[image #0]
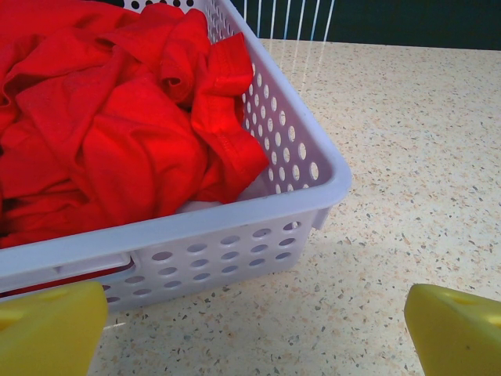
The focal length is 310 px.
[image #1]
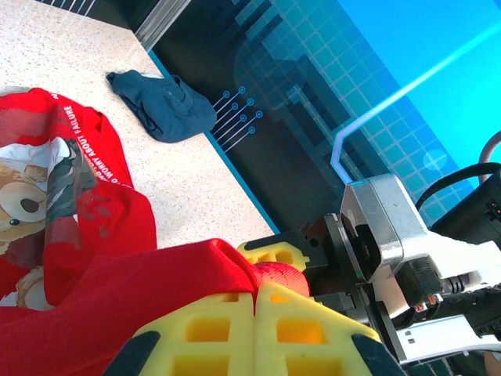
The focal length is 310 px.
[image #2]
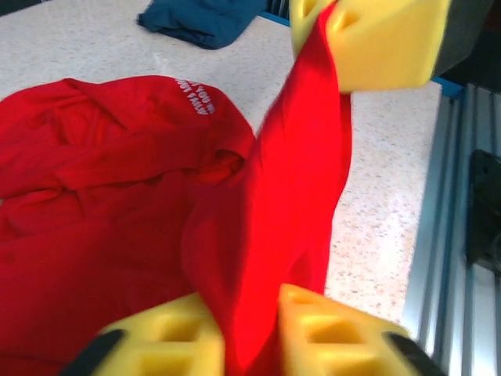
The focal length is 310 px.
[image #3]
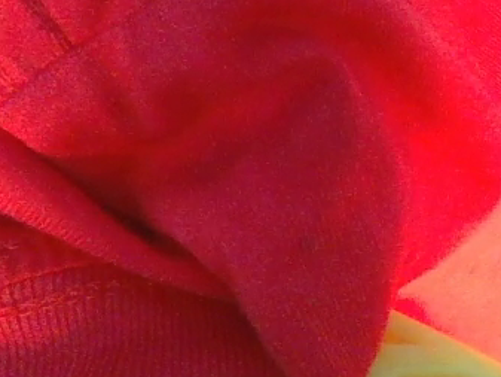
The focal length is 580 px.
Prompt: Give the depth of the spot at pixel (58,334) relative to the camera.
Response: About 73 mm.

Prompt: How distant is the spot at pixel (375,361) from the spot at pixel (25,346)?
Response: About 42 mm.

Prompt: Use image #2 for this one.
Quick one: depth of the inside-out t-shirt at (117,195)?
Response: About 278 mm.

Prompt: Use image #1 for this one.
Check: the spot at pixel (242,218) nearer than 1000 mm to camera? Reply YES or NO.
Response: YES.

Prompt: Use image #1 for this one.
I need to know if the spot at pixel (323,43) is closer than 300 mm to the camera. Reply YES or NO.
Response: NO.

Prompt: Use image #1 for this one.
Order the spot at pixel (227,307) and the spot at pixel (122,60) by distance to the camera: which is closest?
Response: The spot at pixel (227,307).

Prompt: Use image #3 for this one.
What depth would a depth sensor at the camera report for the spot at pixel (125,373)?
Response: About 70 mm.

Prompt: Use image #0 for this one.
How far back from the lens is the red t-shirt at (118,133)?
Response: About 169 mm.

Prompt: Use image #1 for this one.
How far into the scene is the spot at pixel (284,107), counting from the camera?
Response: About 710 mm.

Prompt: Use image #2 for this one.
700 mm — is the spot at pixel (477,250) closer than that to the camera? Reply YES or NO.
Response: YES.

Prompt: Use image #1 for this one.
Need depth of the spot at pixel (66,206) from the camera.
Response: About 295 mm.

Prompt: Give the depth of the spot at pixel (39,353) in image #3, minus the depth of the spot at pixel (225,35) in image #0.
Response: -193 mm.

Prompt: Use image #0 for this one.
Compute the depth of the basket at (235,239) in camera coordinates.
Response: About 137 mm.

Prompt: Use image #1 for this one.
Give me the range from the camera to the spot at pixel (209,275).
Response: About 90 mm.

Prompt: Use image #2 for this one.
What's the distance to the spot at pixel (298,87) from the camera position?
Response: About 79 mm.

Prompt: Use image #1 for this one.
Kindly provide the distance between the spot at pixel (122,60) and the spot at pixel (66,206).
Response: About 475 mm.

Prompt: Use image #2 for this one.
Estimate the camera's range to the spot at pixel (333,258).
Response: About 306 mm.

